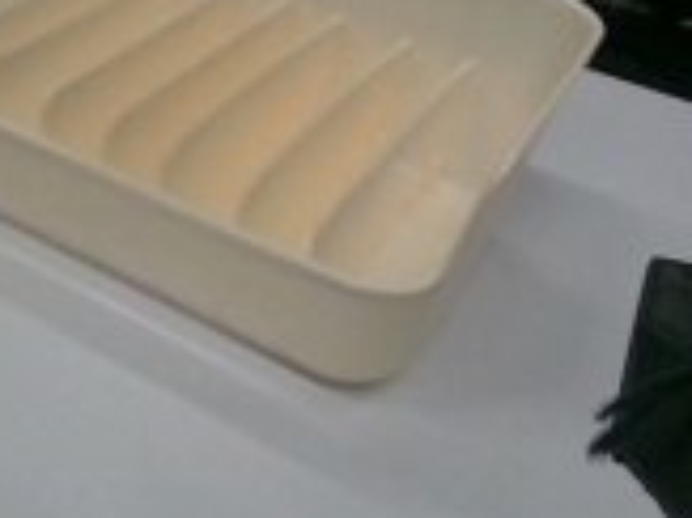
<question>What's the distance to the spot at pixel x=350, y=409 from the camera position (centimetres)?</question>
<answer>Approximately 30 cm.</answer>
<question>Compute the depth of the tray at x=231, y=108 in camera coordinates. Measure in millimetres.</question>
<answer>Approximately 307 mm.</answer>
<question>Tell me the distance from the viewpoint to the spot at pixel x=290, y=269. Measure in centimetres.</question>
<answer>Approximately 27 cm.</answer>
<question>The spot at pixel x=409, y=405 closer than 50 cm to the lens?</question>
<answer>Yes.</answer>
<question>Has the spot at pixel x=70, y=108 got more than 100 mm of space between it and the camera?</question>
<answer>Yes.</answer>
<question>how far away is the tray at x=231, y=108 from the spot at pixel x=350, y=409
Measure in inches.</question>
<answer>Approximately 4 in.</answer>
